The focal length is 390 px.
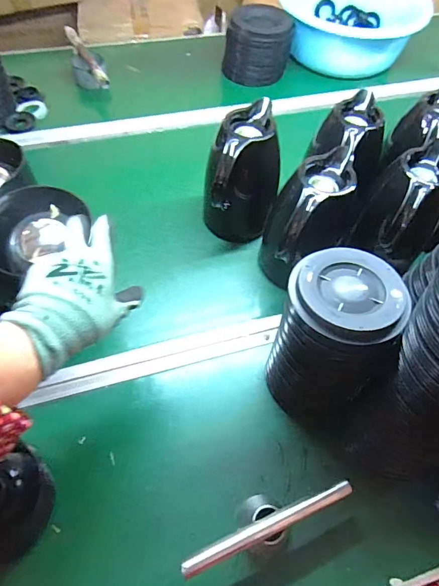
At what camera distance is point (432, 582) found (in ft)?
1.490

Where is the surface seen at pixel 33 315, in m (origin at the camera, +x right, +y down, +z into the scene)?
(-0.154, 0.019, 0.324)

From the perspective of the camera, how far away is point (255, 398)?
21.83 inches

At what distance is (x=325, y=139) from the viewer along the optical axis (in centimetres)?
64.8

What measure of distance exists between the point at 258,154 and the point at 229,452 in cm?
44.7

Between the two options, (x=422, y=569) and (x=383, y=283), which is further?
(x=422, y=569)

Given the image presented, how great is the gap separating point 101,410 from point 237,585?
26.9cm

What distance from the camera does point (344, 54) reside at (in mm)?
1006

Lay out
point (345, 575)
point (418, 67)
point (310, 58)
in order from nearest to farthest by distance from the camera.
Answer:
point (345, 575)
point (310, 58)
point (418, 67)

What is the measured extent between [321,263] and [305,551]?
1.114ft

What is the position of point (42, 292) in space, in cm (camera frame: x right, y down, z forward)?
(-15.5, -0.1, 34.2)

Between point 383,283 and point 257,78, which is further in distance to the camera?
point 257,78

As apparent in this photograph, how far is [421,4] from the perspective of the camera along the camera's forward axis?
3.345 ft

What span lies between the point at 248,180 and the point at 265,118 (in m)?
0.096

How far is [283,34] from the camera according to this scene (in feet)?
3.078

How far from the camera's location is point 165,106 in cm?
99.5

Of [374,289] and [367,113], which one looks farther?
[367,113]

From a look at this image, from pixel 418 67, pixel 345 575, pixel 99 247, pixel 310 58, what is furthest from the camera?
pixel 418 67

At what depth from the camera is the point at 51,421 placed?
20.26 inches

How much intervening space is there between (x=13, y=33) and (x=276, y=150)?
1.627 m

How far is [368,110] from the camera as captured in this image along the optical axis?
615 mm

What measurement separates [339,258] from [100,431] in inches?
14.92

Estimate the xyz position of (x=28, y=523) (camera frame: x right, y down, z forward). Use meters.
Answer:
(-0.222, 0.267, 0.453)
